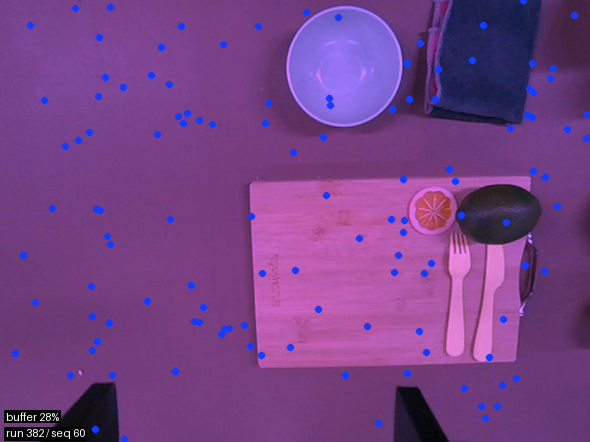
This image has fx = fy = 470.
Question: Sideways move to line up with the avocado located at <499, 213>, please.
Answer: Lining my fingers up with the avocado located at <499, 213> takes a sideways move of 23.2 cm to the right.

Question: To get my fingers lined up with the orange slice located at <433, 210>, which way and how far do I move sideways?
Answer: The side offset from the fingertips to the orange slice located at <433, 210> works out to 17.9 cm to the right.

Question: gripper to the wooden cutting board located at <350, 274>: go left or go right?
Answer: Relative to the end effector, the wooden cutting board located at <350, 274> falls on the right.

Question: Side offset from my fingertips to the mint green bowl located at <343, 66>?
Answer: The left-right offset of the mint green bowl located at <343, 66> with respect to the end effector is 7.1 cm to the right.

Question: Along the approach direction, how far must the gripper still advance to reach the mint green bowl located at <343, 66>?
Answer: The forward offset of the mint green bowl located at <343, 66> from the gripper's fingertips along the gripper's pointing direction is 38.5 cm.

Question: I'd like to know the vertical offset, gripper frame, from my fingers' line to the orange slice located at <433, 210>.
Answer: In the eye-in-hand camera, the up/down gap between the gripper's aim and the orange slice located at <433, 210> is 3.3 cm up.

